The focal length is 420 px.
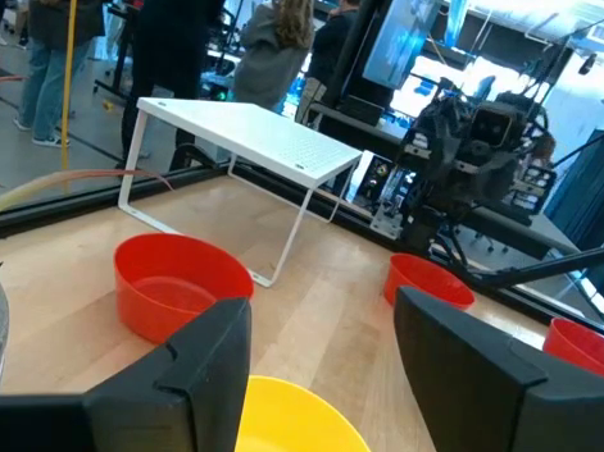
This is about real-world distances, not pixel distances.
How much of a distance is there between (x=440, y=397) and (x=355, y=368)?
32.5 centimetres

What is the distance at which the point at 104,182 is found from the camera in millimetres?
497

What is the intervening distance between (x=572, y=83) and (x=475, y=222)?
11.078 ft

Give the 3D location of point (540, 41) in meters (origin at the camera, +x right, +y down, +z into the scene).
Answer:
(1.968, -1.528, 3.530)

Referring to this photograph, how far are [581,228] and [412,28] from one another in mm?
3497

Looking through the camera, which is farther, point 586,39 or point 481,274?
point 586,39

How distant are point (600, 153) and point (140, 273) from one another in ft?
14.94

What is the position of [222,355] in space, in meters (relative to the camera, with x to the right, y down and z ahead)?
(-0.015, 0.024, 0.076)

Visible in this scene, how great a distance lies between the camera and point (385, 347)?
0.44m

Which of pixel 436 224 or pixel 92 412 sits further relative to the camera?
pixel 436 224

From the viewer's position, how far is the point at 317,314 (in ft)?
1.48

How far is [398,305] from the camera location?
104 millimetres

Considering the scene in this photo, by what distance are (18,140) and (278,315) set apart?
8.432 ft

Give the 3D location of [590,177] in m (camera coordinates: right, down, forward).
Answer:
(2.612, -0.441, 3.884)

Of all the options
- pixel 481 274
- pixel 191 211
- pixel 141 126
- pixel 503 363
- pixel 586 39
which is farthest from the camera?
pixel 586 39

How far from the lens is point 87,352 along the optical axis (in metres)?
0.28

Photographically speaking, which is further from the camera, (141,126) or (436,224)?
(436,224)

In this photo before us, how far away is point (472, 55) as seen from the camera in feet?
10.90

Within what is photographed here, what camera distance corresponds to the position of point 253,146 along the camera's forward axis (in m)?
0.43

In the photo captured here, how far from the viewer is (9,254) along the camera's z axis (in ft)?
1.12

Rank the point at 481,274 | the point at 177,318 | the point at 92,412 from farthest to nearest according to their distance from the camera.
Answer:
the point at 481,274 > the point at 177,318 > the point at 92,412

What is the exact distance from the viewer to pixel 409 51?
1197mm

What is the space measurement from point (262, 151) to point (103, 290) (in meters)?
0.20
